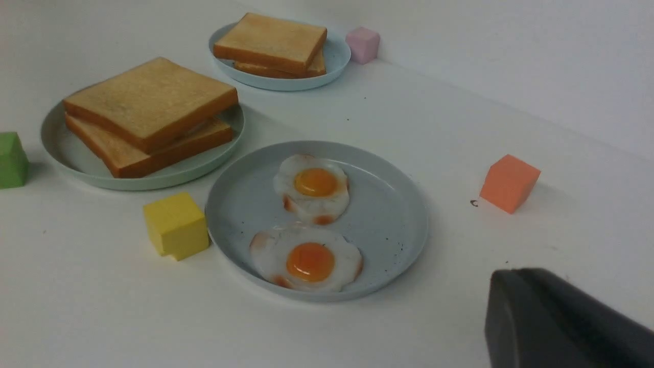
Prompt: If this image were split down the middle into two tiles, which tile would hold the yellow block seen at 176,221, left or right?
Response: Left.

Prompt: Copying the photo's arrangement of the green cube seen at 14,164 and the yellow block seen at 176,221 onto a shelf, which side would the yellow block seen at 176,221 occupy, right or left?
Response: Right.

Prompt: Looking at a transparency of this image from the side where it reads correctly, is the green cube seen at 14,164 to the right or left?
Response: Left.

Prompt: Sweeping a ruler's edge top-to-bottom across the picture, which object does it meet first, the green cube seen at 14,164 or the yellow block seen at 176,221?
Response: The green cube.

